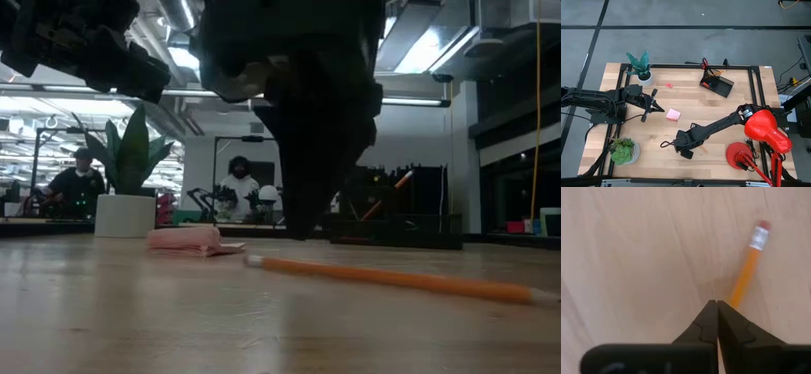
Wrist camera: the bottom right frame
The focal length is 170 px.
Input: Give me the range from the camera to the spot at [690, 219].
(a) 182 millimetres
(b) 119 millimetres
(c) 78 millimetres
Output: (b) 119 millimetres
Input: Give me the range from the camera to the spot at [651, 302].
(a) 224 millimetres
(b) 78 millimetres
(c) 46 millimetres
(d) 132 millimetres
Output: (d) 132 millimetres
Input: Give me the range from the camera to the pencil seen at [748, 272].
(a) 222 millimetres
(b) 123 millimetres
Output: (b) 123 millimetres
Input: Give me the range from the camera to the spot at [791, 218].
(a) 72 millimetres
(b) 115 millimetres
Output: (b) 115 millimetres
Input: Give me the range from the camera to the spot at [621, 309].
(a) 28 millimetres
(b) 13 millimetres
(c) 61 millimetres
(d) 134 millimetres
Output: (d) 134 millimetres
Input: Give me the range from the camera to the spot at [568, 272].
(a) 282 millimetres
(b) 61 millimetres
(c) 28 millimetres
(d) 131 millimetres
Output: (d) 131 millimetres
